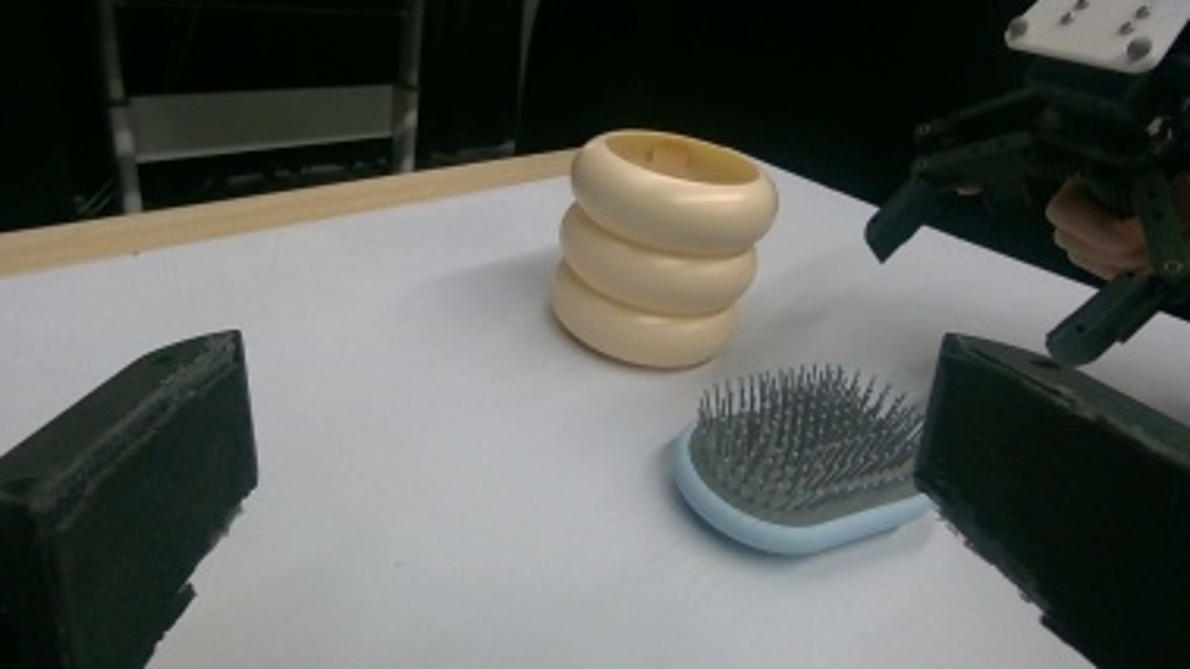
(1) With 12 o'clock as straight ahead, which is closer to the direction of the hairbrush for a viewer at the camera looking where it looks: 9 o'clock or 3 o'clock?
Solution: 3 o'clock
(2) If you stood behind the camera looking the way it points, which hand would be on the side of the hairbrush: left or right?
Solution: Right
